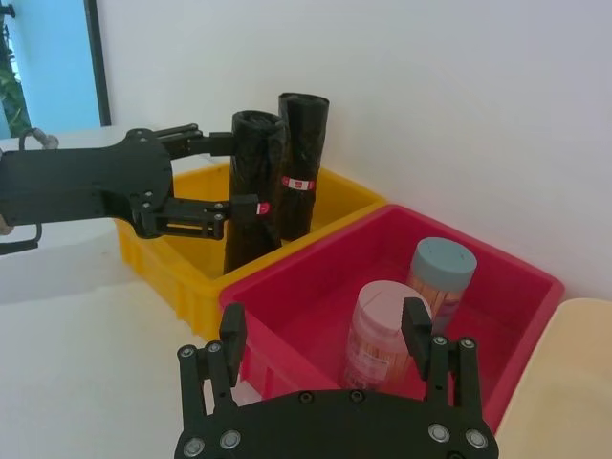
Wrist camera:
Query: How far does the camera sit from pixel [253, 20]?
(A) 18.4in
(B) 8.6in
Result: A
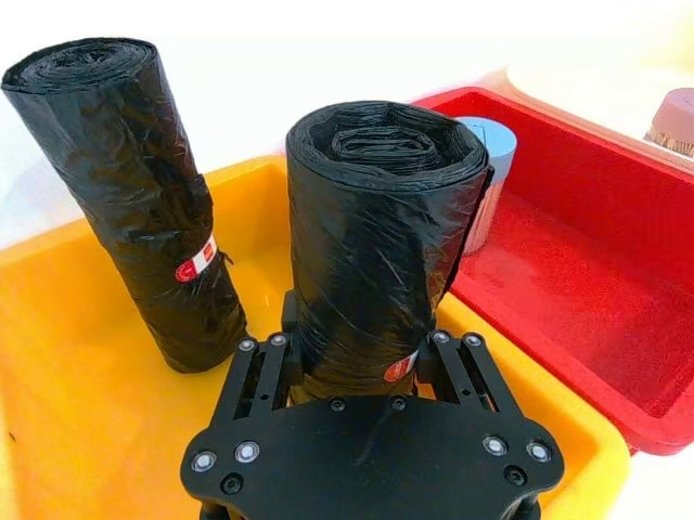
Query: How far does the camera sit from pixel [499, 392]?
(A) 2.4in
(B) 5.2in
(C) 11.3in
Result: B
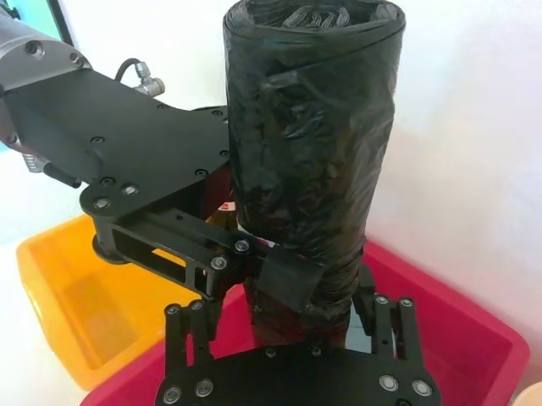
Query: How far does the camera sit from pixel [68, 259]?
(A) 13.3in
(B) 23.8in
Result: A
